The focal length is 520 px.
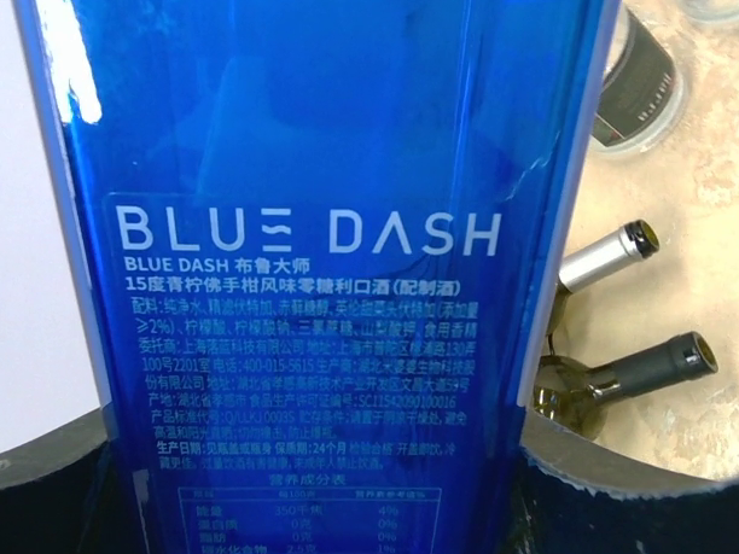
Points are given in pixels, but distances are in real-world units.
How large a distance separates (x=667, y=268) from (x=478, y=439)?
407mm

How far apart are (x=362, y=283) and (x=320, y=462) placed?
2.6 centimetres

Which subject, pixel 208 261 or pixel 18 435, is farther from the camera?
pixel 18 435

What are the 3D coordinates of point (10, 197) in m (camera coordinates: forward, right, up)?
(0.485, -0.348, 0.077)

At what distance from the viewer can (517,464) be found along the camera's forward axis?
0.273 ft

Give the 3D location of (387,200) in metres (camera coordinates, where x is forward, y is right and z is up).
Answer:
(0.057, 0.002, 0.008)

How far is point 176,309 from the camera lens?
60 mm

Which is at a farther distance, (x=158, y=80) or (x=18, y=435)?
(x=18, y=435)

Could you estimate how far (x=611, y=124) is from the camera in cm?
40.4

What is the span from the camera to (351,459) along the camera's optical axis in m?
0.080

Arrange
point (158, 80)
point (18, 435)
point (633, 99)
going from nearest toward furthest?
point (158, 80) < point (633, 99) < point (18, 435)

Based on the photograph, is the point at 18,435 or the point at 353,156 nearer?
the point at 353,156

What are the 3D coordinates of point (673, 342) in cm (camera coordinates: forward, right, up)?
(34.5, 19.9, -4.3)

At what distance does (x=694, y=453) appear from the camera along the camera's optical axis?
373 mm

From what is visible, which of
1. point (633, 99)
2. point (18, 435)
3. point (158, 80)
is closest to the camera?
point (158, 80)

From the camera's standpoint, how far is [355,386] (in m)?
0.066

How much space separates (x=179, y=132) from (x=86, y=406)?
0.557m

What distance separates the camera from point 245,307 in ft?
0.198

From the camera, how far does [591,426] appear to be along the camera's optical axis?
38.3 cm

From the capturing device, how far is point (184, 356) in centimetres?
6.3

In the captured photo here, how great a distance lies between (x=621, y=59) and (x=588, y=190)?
0.140 metres

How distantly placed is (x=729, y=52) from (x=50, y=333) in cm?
64.9

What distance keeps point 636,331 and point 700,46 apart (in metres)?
0.238
